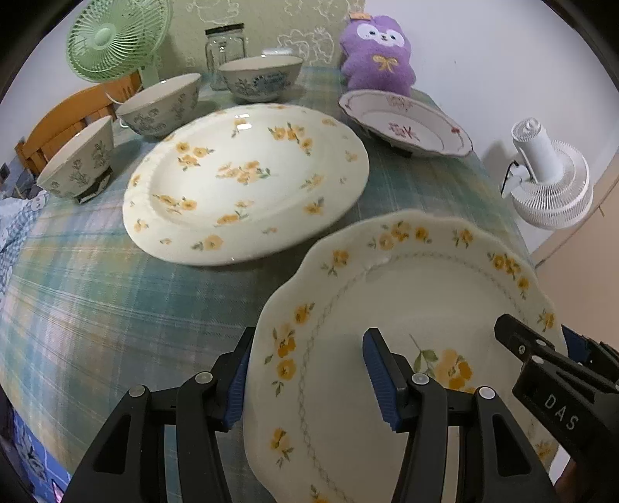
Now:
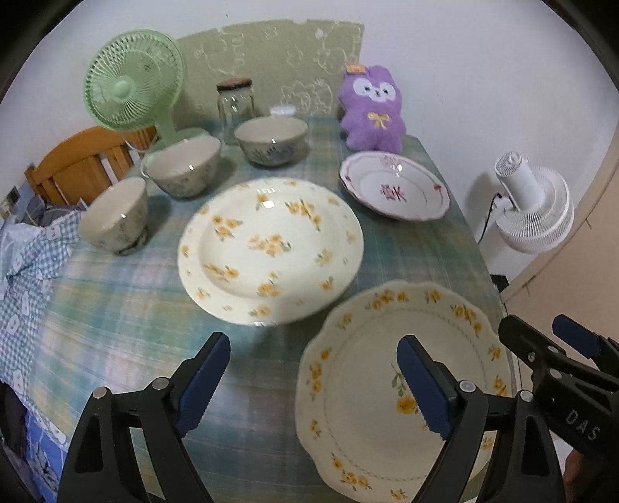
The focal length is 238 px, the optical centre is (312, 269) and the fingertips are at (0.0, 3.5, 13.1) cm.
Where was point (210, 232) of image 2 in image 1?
[170, 160]
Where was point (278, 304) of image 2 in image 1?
[237, 234]
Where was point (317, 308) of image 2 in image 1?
[296, 238]
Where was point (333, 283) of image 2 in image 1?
[324, 205]
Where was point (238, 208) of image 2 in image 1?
[210, 135]
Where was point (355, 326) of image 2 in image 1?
[353, 273]
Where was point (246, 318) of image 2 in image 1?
[187, 253]
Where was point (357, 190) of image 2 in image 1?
[359, 118]
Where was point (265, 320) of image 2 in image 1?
[215, 255]
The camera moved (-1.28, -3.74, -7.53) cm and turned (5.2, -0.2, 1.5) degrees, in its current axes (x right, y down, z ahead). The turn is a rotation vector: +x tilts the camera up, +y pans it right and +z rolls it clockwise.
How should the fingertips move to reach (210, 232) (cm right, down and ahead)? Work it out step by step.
Same point in image 1: (170, 160)
Lens distortion: too large to triangulate
Estimated depth ≈ 26.1 cm
Right of the camera ≈ -12.1 cm
Down from the camera ≈ -4.4 cm
Offset = (right, down, depth) − fingertips = (-12.1, -4.4, 26.1) − (0.0, 3.5, 13.1) = (-12.1, -7.9, 13.0) cm
Is that point where the fingertips would close? no
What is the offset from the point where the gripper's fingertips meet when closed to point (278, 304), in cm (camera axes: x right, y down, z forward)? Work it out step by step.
Same point in image 1: (237, 234)
Lens distortion: small
With the camera's turn undone = (237, 234) rotated by (-5.2, 0.2, -1.5) degrees = (238, 258)
Disparity in y = 258 − 304 = -46 px
Pixels from centre = 258 − 269 = -11 px
Depth = (focal length × move down − pixels from centre × move ahead) / disparity = (238 × (-3.74) − (-11) × (-7.53)) / (-46) = (-890.12 − 82.83) / (-46) = -972.95 / (-46) = 21.2 cm
Right of the camera = (x − centre x) × depth / focal length = (278 − 312) × 21.2 / 238 = -3.0 cm
Down from the camera = (y − centre y) × depth / focal length = (304 − 269) × 21.2 / 238 = 3.1 cm
Offset = (right, down, depth) − fingertips = (-3.0, 3.1, 21.2) − (0.0, 3.5, 13.1) = (-3.0, -0.4, 8.1) cm
Is that point where the fingertips would close? no
